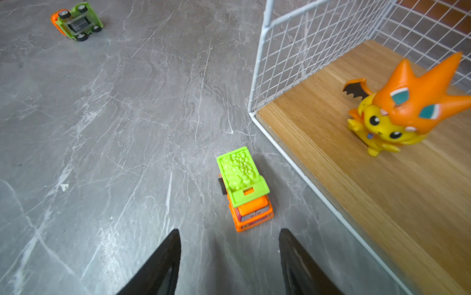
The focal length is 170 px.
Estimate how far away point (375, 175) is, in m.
0.130
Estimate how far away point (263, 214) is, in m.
0.114
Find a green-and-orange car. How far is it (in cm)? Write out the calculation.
Location: (244, 186)
Endpoints: (226, 195), (265, 180)
Size in the image = √((265 - 226)² + (195 - 180)²) = 42 px
True size ≈ 2.6 cm
Distance = focal length · true size / size in the image = 170 · 2.6 / 42 = 10.5 cm
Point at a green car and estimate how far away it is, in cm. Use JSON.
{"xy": [77, 22], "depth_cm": 22.1}
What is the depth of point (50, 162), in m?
0.152
